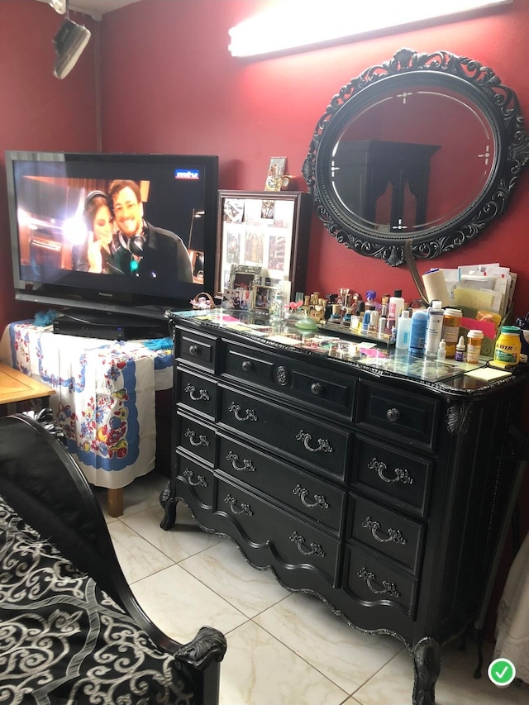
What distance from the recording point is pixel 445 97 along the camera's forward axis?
6.23 feet

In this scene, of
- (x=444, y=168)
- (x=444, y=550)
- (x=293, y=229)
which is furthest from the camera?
(x=293, y=229)

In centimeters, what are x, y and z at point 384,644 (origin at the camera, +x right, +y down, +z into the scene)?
(42, 101, 196)

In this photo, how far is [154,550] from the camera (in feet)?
8.04

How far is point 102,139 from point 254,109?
135 centimetres

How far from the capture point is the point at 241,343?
6.77 feet

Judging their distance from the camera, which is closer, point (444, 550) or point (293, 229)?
point (444, 550)

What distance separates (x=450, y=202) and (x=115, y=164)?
1.73 m

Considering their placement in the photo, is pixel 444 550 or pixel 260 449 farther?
pixel 260 449

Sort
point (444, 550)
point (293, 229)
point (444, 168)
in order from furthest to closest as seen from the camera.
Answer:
point (293, 229) > point (444, 168) > point (444, 550)

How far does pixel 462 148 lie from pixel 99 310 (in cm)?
198

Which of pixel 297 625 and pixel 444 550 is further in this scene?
pixel 297 625

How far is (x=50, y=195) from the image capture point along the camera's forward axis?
304 cm

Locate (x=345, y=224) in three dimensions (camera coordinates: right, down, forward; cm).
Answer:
(31, -49, 220)

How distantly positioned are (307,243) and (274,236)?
144mm

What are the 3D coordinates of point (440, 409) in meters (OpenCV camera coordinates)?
(0.47, 0.15, 1.54)

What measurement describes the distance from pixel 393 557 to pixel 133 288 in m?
1.89

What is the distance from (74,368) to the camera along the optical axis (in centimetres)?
269

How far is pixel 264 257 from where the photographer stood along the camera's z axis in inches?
97.5

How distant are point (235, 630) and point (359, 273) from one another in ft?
4.57

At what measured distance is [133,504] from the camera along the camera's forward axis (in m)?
2.82

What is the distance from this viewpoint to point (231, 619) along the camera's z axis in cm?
205

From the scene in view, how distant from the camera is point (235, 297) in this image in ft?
8.09
